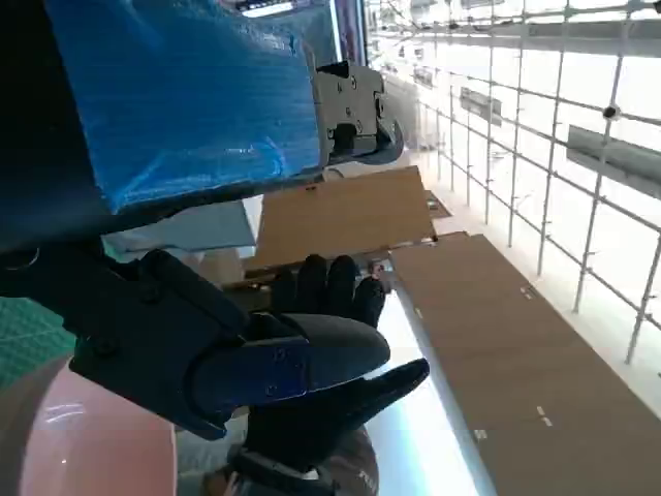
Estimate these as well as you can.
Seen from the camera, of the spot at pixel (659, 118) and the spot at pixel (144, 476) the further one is the spot at pixel (659, 118).
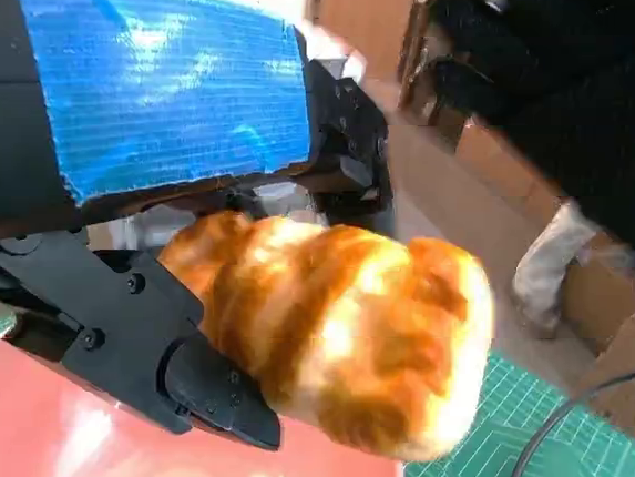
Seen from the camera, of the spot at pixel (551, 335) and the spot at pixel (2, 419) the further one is the spot at pixel (551, 335).
